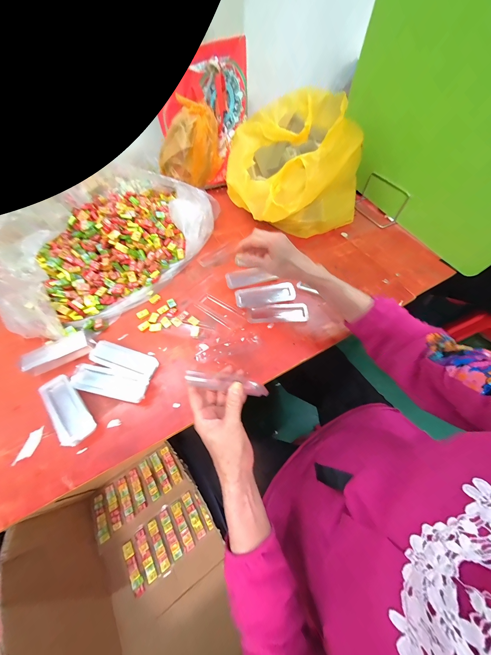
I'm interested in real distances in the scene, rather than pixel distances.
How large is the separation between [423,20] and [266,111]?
35.5 cm

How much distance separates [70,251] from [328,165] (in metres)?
0.663

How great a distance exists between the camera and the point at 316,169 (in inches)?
18.50

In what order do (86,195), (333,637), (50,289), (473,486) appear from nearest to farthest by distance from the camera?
(473,486) → (333,637) → (50,289) → (86,195)

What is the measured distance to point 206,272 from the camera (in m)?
0.568

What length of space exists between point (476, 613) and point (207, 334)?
0.441m

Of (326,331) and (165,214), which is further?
(165,214)

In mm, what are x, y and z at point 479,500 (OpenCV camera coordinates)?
(198, 147, 179)

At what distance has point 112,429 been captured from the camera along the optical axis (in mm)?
389

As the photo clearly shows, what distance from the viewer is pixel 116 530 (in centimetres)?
63.5

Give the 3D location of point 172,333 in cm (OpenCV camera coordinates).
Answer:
(-16.3, 1.3, 47.5)

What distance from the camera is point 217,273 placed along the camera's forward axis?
1.818 feet

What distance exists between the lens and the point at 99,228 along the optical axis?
1.780 ft

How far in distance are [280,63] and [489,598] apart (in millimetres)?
1559

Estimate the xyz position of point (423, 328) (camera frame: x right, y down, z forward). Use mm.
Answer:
(291, 2, 346)

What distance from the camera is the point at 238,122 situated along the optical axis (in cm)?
66.7

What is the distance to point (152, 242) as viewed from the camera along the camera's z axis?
563 mm

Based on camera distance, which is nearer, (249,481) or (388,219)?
(249,481)

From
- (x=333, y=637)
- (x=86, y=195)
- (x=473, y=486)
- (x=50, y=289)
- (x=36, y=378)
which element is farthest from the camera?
(x=86, y=195)

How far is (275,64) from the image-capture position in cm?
94.1

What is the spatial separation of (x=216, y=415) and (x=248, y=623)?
221 mm

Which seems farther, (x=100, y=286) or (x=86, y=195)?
(x=86, y=195)

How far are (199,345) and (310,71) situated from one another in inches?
50.11
